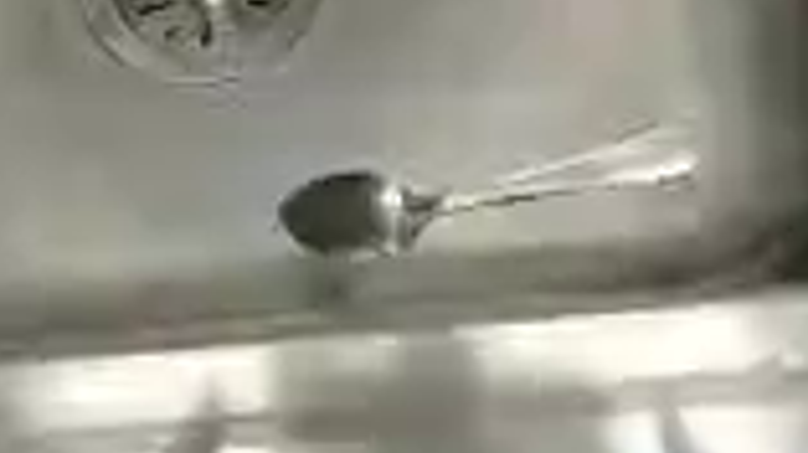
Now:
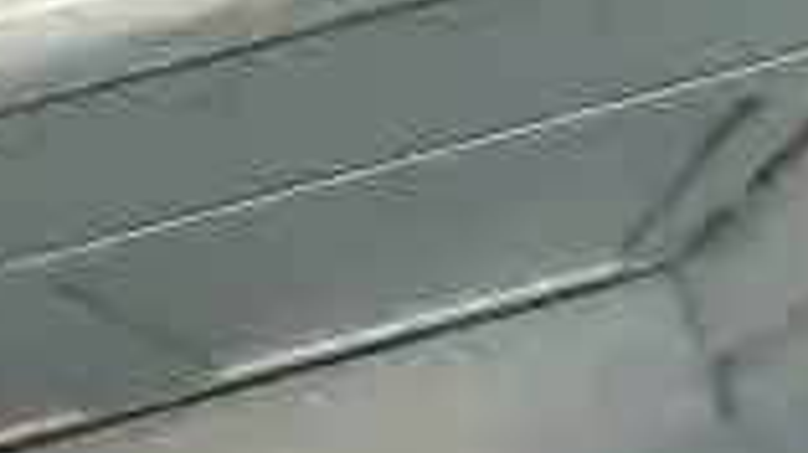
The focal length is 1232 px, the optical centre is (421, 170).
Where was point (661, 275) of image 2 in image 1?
out of view
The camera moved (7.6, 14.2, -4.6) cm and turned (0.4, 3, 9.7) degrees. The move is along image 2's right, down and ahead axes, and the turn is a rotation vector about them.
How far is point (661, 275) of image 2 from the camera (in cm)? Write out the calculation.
Same point in image 1: out of view, so can't triangulate
Depth by eye ≈ 116.7 cm
